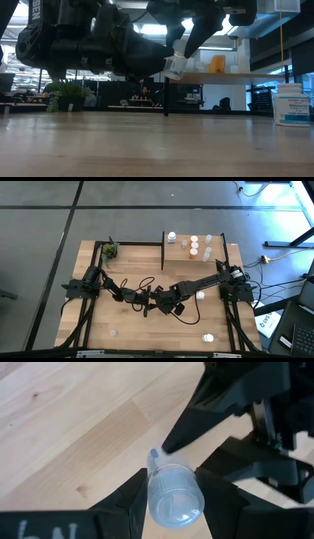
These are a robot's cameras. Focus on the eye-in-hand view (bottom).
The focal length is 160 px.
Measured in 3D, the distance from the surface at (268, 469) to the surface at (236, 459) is 2.3 cm.
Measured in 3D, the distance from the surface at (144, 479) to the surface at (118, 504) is 2.9 cm.
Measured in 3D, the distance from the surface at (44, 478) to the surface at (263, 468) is 23.4 cm.
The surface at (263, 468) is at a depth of 11.9 cm.
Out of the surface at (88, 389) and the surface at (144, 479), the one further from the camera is the surface at (88, 389).
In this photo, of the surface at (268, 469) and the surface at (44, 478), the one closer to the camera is the surface at (268, 469).
